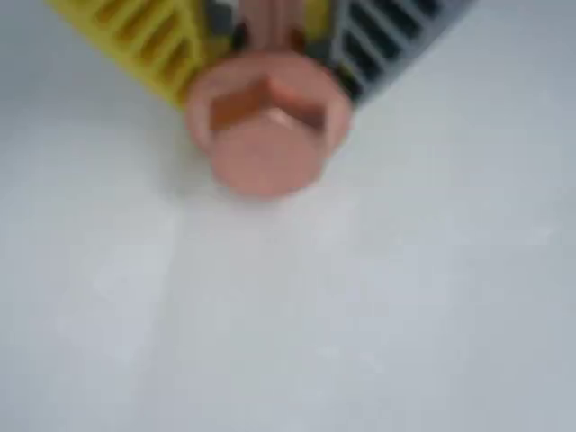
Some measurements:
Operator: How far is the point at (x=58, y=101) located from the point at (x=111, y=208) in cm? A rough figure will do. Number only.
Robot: 3
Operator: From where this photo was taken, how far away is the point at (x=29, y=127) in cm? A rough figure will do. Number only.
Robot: 12
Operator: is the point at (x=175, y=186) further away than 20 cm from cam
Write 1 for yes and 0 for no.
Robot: 0
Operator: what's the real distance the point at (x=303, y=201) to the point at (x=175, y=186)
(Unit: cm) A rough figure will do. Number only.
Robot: 4
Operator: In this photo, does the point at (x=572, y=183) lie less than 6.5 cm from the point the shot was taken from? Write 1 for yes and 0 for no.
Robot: 0
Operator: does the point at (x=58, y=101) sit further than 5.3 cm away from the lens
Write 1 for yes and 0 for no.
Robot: 1
